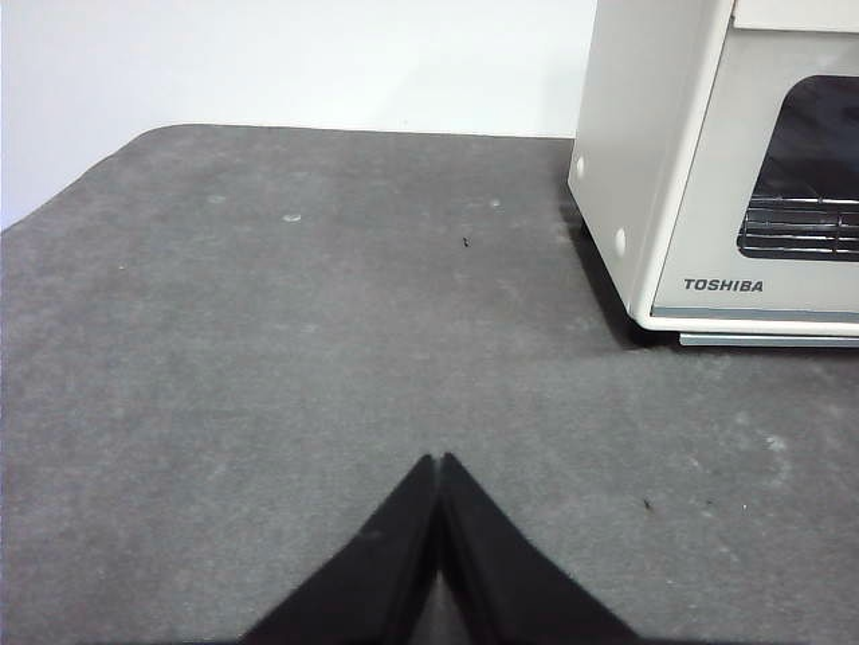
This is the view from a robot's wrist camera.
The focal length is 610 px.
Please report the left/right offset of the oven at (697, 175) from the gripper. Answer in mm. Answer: 119 to the right
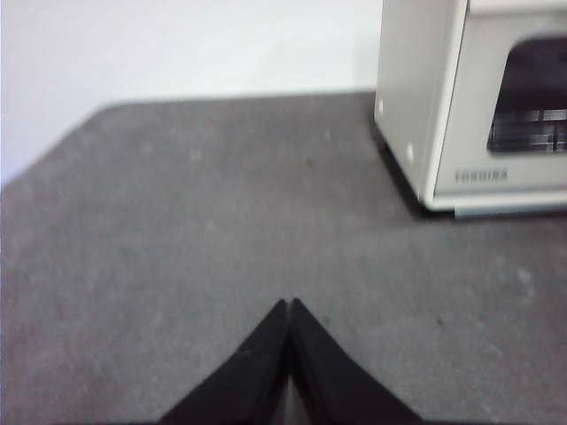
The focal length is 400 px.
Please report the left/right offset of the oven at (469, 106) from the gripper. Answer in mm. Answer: 126 to the right
